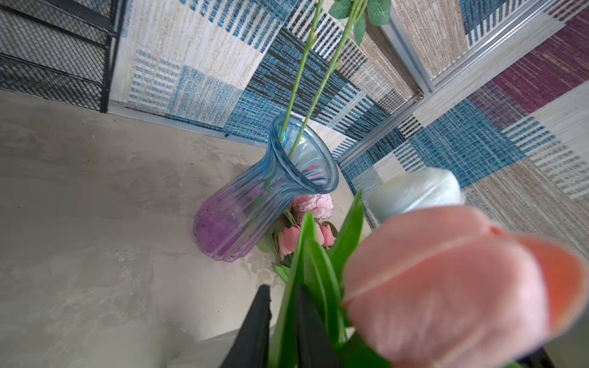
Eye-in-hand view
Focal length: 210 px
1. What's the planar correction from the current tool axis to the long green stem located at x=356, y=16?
8.2 cm to the right / 13.7 cm up.
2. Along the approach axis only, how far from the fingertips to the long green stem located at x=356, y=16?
22.3 cm.
